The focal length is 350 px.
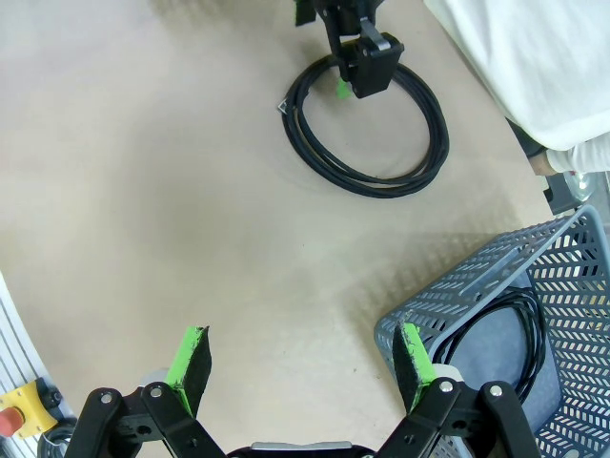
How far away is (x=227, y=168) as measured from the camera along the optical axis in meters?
0.308

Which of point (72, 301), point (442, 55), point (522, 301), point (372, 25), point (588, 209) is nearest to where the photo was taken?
point (372, 25)

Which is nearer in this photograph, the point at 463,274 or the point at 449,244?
the point at 463,274

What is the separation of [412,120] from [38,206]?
1.317ft

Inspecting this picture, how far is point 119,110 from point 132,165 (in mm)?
63

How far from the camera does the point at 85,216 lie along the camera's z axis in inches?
11.12

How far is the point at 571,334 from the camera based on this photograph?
1.019ft

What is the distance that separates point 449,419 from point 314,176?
26.5 cm

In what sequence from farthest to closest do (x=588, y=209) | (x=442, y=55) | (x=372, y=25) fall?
(x=442, y=55), (x=588, y=209), (x=372, y=25)

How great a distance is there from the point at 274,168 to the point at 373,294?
0.494 ft

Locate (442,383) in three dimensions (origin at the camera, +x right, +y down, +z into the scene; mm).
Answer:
(41, 43, 90)

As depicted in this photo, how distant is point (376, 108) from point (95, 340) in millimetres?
363

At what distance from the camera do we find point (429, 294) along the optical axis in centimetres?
30.0

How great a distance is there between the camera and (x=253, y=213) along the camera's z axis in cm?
30.9

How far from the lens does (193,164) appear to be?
0.303 meters

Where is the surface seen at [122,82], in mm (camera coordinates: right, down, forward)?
(-189, -160, 296)

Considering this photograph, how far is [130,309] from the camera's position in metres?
0.284

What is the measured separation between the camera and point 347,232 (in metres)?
0.322

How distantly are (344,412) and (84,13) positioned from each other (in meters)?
0.541

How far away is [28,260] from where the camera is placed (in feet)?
0.879

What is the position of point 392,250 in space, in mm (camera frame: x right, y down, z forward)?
(85, 12, 328)

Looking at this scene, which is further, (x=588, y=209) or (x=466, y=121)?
(x=466, y=121)

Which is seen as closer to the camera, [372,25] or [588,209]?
[372,25]
